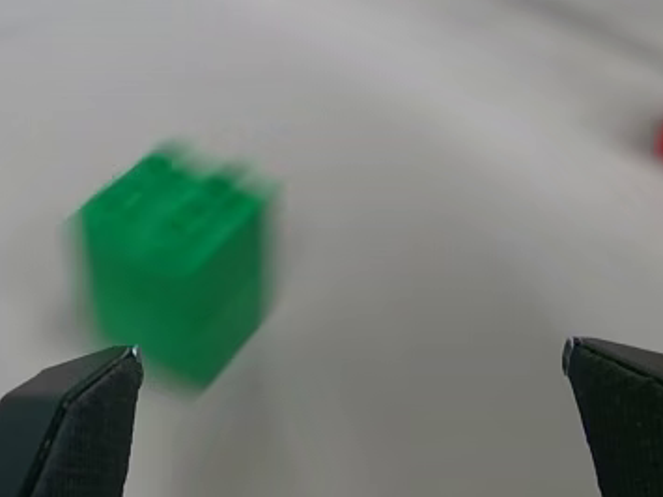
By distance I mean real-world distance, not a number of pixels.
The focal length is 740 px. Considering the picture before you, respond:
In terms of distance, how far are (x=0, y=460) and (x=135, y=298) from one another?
94 millimetres

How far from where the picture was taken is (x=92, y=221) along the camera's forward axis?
0.155m

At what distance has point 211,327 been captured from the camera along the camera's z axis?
16.4 centimetres

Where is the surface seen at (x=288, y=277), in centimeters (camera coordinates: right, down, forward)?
(-1.2, 0.8, 20.0)

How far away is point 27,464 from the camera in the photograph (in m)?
0.064

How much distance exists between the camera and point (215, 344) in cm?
16.8

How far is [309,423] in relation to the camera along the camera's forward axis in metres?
0.161

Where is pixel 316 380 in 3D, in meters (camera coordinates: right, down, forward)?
(-0.004, 0.031, 0.172)

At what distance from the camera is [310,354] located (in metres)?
0.179

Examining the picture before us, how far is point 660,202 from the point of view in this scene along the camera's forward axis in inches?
9.28

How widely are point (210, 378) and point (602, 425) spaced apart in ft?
0.324

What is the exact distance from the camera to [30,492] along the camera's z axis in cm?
6.2

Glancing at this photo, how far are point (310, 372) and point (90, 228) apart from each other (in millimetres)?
60

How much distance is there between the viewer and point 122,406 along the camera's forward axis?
0.092 metres

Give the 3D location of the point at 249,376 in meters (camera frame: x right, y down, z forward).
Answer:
(-0.020, 0.030, 0.173)
